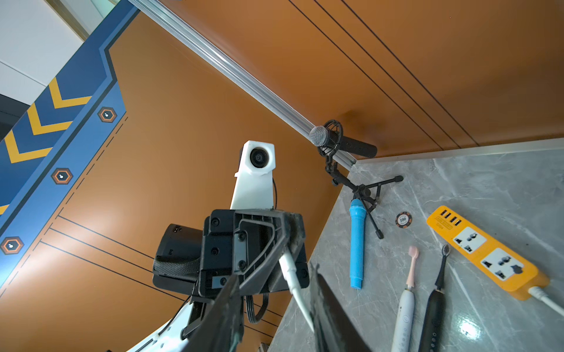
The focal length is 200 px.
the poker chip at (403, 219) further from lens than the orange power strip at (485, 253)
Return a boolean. True
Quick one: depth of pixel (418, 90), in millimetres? Estimated at 411 mm.
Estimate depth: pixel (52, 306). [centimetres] It's 53.8 cm away.
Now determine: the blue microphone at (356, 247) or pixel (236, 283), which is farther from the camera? It would be the blue microphone at (356, 247).
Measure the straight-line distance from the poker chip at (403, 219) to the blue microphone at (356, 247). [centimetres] Estimated: 13.5 cm.
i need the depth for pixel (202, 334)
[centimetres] About 6.2 cm from the camera.
